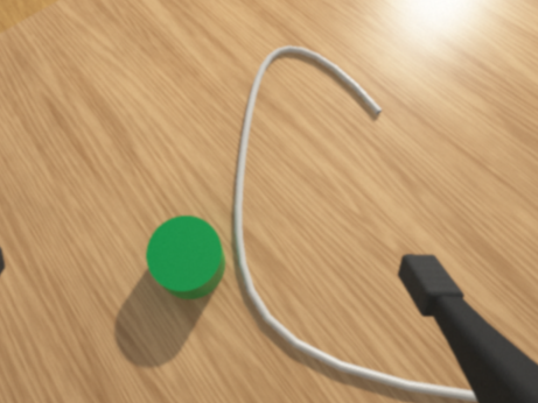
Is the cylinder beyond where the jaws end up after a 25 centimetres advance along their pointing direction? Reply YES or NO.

NO.

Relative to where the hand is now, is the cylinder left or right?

Left.

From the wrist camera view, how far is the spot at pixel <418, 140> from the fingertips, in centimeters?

About 27.0 centimetres.

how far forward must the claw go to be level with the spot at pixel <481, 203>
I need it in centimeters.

About 16.9 centimetres.

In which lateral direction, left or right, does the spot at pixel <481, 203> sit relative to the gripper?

Right.

